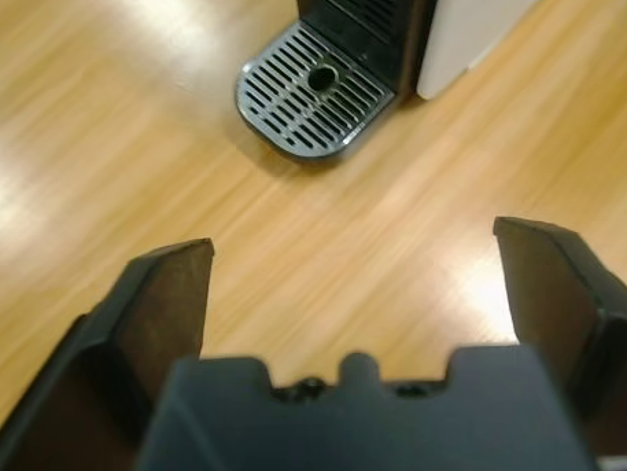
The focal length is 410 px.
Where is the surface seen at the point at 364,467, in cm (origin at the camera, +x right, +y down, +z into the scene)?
(0.6, 2.6, 4.3)

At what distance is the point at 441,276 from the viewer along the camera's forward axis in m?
0.239

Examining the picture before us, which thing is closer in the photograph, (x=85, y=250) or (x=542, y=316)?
(x=542, y=316)

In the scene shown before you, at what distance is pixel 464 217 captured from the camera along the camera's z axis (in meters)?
0.250

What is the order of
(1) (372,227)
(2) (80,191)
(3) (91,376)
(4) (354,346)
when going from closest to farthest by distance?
(3) (91,376)
(4) (354,346)
(1) (372,227)
(2) (80,191)

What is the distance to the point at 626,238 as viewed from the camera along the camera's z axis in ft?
0.772

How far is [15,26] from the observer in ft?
1.063

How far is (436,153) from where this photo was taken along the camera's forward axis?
0.870 ft

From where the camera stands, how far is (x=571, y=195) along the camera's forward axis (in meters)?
0.247

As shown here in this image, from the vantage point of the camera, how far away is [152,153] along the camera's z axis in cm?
28.2

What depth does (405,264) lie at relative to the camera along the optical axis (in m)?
0.244

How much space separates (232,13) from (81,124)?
5.11 inches

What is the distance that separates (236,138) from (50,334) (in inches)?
6.40

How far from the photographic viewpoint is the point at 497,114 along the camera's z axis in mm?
270

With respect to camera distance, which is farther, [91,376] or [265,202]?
[265,202]

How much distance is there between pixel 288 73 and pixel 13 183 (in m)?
0.190

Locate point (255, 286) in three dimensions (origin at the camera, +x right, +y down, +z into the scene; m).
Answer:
(-0.034, 0.031, 0.248)

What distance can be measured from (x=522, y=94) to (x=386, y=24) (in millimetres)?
119

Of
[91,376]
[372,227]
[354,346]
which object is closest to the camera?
[91,376]

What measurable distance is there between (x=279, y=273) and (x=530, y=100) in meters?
0.204

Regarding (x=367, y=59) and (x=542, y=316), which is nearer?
(x=542, y=316)

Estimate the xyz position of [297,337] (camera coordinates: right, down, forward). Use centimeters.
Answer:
(-1.0, 5.9, 23.6)

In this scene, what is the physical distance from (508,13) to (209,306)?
0.869 feet
